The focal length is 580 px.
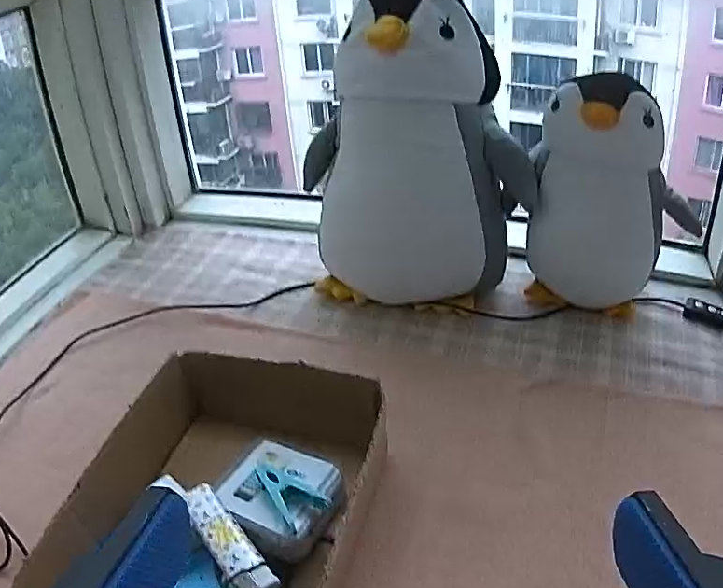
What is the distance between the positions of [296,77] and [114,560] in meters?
0.61

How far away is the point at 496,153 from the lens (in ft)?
1.54

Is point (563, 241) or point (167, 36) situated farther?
point (167, 36)

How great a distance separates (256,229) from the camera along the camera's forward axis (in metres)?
0.70

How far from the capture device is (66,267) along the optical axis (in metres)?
0.64

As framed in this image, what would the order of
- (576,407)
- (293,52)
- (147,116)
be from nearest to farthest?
1. (576,407)
2. (293,52)
3. (147,116)

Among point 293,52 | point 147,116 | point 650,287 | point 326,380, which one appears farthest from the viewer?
point 147,116

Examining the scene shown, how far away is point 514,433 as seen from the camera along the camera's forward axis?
0.40m

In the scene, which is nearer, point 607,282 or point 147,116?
point 607,282

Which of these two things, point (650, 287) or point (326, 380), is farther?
point (650, 287)

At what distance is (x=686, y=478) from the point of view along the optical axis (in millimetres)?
347

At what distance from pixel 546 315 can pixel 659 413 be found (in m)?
0.15

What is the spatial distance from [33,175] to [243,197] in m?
0.28

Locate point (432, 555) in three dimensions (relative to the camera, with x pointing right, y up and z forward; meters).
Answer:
(0.043, -0.161, 0.329)

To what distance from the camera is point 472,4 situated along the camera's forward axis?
19.73 inches

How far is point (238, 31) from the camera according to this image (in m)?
0.61

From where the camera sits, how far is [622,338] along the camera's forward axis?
1.570 ft

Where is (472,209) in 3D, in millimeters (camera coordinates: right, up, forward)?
(94, 73, 482)

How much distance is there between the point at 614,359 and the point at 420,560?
24.8 cm

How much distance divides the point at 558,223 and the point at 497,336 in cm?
11.3

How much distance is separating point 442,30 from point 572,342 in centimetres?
28.5

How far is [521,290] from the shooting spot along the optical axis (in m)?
0.55

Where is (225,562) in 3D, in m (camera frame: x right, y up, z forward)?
(-0.077, -0.146, 0.287)
